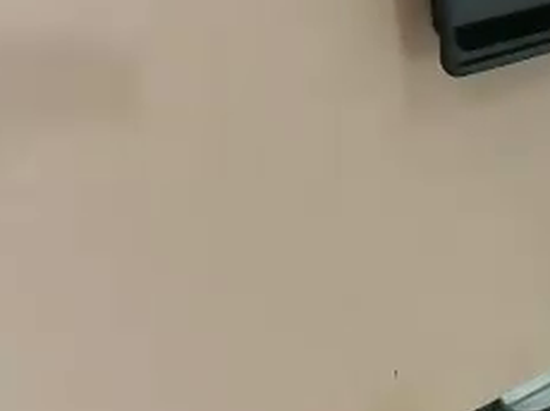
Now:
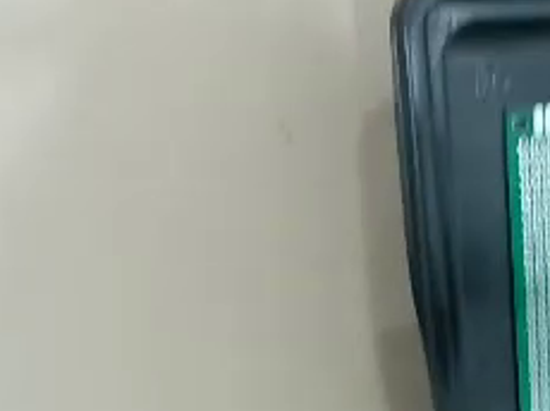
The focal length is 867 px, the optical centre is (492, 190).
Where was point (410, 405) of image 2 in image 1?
out of view
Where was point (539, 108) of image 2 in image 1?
out of view
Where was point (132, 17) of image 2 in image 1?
out of view
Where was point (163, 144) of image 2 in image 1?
out of view
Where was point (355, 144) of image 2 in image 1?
out of view
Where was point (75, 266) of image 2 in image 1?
out of view
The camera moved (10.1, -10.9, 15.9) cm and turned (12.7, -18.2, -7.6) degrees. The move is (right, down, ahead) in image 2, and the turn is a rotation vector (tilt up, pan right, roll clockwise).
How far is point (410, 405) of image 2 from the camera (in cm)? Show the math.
In image 1: out of view, so can't triangulate
Depth ≈ 18.7 cm
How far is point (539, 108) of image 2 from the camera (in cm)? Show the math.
In image 1: out of view, so can't triangulate
Depth ≈ 18.0 cm
